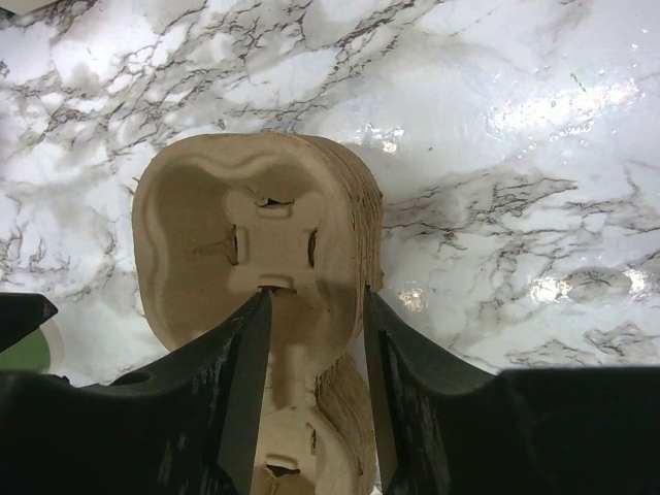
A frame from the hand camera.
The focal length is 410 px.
> How far into the scene is the spot at <80, 64>, counting from the camera? Roughly is fine.
Maybe 29 cm.
> Tell me the distance between the spot at <228, 26> and the spot at <469, 319>. Roughly is fine.
approx 23 cm
> Compute the depth of the spot at <471, 113> in camera coordinates. Roughly is fine.
Its depth is about 21 cm.
> Distance of the spot at <395, 458> from the lens? Roughly is fine.
That's 8 cm.
> Check whether the distance from the camera to the spot at <228, 26> is below 10 cm.
No
> What distance separates the spot at <595, 325> from the camera? Roughly is fine.
21 cm from the camera.
> please estimate depth for the spot at <469, 319>
Roughly is fine.
The depth is 23 cm.
